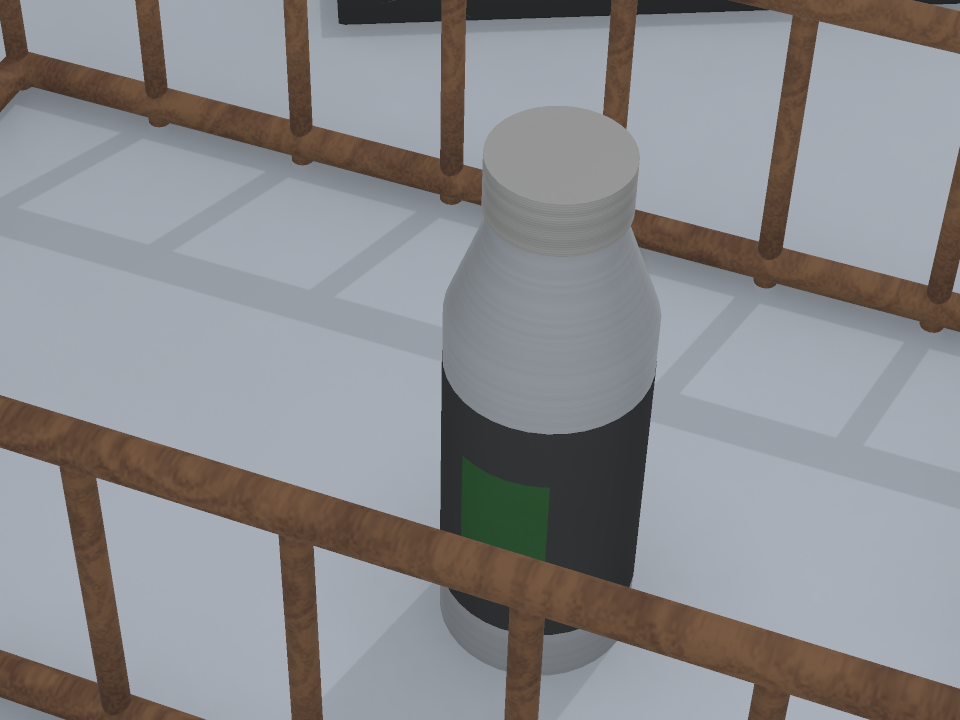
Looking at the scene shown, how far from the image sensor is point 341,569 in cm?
50.2

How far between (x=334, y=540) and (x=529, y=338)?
5.8 cm

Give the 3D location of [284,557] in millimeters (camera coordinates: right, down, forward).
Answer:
(-37, 37, 396)

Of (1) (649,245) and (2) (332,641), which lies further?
(1) (649,245)

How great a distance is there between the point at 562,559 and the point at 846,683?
0.337 feet

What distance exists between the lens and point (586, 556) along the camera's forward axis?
1.490 ft

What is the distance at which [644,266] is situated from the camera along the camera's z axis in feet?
1.389

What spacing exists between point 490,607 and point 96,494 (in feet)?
0.327

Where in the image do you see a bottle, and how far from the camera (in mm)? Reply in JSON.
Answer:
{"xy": [548, 370], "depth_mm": 414}

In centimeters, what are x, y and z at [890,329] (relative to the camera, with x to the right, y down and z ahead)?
(11.0, -0.8, 56.5)

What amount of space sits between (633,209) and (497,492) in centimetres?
7.1

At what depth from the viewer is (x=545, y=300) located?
0.407 metres

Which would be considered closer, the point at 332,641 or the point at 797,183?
the point at 332,641

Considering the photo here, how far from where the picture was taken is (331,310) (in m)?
0.566

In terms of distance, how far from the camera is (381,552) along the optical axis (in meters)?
0.382

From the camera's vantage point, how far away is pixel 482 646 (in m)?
0.479

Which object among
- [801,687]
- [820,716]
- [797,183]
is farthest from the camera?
[797,183]

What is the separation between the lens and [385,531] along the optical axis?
382 mm
